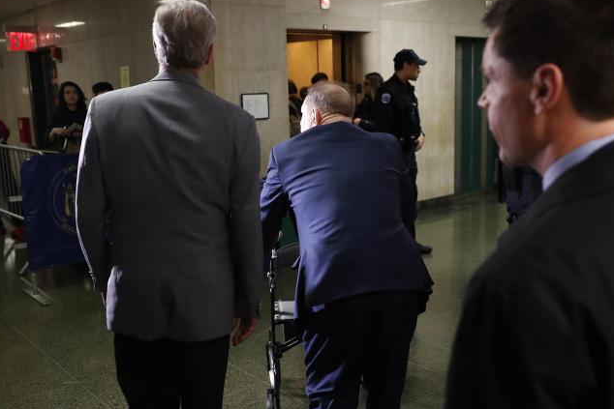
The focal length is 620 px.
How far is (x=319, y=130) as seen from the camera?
2.53 metres

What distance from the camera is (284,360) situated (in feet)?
13.6

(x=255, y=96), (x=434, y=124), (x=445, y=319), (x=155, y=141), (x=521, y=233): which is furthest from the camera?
(x=434, y=124)

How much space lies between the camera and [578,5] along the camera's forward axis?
0.85 meters

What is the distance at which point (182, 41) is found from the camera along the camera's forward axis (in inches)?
83.8

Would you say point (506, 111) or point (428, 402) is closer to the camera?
point (506, 111)

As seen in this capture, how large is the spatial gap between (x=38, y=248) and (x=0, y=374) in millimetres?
1606

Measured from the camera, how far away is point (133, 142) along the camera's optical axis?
2.09m

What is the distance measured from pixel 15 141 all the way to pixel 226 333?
38.9ft

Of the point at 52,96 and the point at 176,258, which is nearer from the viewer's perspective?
the point at 176,258

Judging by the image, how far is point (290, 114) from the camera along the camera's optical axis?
26.9 feet

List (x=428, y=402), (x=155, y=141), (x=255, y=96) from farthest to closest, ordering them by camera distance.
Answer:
1. (x=255, y=96)
2. (x=428, y=402)
3. (x=155, y=141)

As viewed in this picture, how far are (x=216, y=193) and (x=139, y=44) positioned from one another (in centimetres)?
603

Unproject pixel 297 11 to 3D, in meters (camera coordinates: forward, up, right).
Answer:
(7.78, 2.38, -0.10)

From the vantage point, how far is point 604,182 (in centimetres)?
84

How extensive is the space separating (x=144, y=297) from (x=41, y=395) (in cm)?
205

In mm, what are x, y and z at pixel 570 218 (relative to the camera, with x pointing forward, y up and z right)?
(816, -18, 356)

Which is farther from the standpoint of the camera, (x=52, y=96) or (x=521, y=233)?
(x=52, y=96)

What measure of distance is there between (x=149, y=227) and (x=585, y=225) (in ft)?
5.26

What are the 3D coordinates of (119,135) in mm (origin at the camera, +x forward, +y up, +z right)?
(2091, 223, -611)

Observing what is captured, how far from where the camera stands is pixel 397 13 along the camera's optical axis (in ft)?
28.6

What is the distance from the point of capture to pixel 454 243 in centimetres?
696

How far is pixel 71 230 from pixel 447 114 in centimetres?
600
